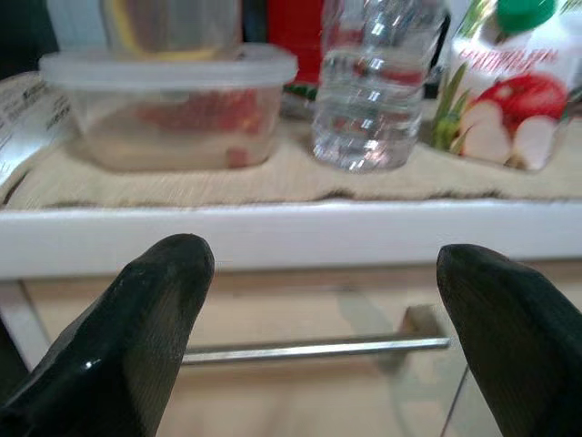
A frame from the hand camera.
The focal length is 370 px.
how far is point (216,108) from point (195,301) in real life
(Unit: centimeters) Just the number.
12.9
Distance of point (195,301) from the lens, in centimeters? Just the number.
9.1
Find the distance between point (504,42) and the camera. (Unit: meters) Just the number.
0.197
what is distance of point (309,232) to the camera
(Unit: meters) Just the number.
0.187
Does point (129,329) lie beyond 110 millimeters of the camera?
no
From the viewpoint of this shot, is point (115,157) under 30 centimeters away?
yes
